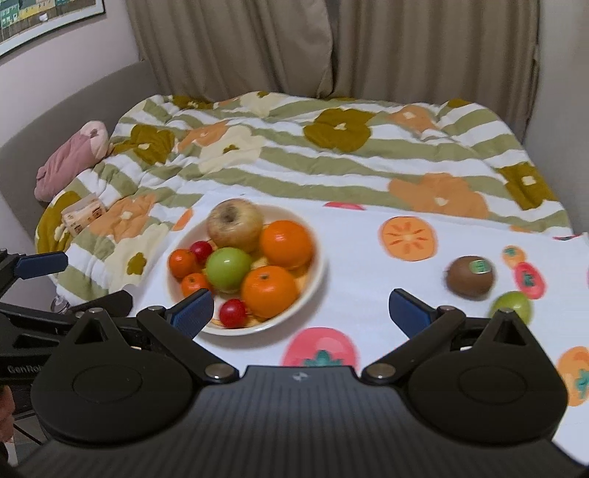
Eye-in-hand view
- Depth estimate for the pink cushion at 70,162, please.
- About 76.4 cm from the camera.
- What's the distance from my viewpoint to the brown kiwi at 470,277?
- Maybe 26.5 cm.
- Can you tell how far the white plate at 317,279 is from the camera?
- Looks like 28.7 cm.
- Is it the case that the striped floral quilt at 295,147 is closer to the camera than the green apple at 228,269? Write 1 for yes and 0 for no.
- 0
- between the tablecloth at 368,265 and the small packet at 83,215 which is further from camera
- The small packet, I'd say.
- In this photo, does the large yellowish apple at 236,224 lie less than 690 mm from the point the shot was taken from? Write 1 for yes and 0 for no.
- 1
